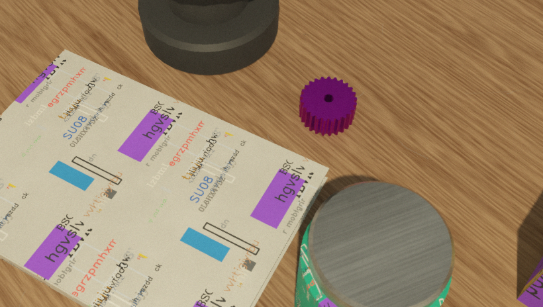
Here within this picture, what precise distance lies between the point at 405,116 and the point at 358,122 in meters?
0.038

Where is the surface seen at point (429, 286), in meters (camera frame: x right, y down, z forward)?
(0.075, 0.063, 0.289)

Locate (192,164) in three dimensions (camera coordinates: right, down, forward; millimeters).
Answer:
(-56, 8, 432)

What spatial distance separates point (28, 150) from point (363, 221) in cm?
26.0

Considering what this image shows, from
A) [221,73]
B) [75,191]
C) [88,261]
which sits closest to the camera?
[88,261]

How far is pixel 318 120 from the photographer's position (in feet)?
1.476

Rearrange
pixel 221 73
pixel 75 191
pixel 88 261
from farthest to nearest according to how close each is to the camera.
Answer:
pixel 221 73
pixel 75 191
pixel 88 261

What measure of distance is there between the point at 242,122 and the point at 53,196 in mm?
148

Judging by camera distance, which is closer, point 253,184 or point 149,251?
point 149,251

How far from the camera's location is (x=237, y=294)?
38.0cm

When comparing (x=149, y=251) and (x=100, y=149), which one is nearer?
(x=149, y=251)

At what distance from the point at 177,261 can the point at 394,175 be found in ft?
0.556

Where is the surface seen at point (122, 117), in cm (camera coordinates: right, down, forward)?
(-11.2, -2.7, 45.4)

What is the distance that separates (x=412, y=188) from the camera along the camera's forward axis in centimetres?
43.9

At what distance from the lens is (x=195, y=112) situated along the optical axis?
45.8cm

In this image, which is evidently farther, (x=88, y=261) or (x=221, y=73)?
(x=221, y=73)

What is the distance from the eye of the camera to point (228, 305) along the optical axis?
0.376 metres

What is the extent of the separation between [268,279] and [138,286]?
3.31 inches

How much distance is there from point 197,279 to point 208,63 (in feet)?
0.586

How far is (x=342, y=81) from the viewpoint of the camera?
0.469 m

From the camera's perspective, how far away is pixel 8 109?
0.457m

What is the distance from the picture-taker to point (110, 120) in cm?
45.2

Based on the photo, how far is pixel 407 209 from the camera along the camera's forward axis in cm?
31.1
